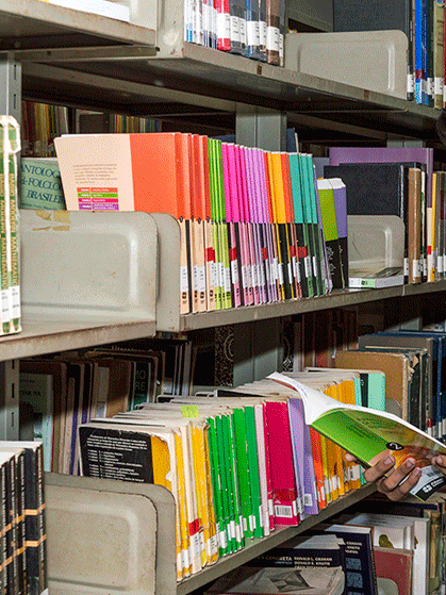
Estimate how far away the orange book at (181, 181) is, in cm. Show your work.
Endpoints: (182, 133), (183, 219)
True span ~ 14.9 cm
Span in pixels = sqrt((183 - 182)**2 + (219 - 133)**2) = 86 px
Focal length ~ 880 px
Depth = focal length * true span / span in pixels = 880 * 14.9 / 86 = 152.5 cm
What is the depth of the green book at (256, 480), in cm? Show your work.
Endpoints: (248, 406), (261, 536)
True span ~ 26.4 cm
Span in pixels = sqrt((261 - 248)**2 + (536 - 406)**2) = 131 px
Depth = focal length * true span / span in pixels = 880 * 26.4 / 131 = 177.3 cm
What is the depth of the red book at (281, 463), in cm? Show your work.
Endpoints: (274, 400), (288, 525)
True span ~ 26.3 cm
Span in pixels = sqrt((288 - 274)**2 + (525 - 400)**2) = 126 px
Depth = focal length * true span / span in pixels = 880 * 26.3 / 126 = 183.7 cm
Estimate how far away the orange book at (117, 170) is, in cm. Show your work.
Endpoints: (60, 174), (176, 175)
True span ~ 20.4 cm
Span in pixels = sqrt((176 - 60)**2 + (175 - 174)**2) = 116 px
Depth = focal length * true span / span in pixels = 880 * 20.4 / 116 = 154.8 cm
